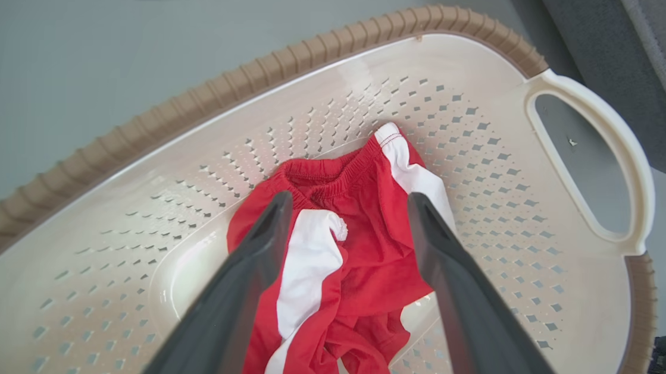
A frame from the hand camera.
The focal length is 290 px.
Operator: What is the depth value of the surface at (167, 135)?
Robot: 10.0 centimetres
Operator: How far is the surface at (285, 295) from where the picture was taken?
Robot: 20.7 centimetres
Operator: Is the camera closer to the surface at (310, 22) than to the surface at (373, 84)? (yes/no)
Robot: no
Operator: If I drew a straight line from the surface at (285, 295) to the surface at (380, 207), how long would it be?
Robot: 9.6 centimetres
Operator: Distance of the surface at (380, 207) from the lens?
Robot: 23.4 centimetres
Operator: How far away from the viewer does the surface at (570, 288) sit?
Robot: 18.4 centimetres
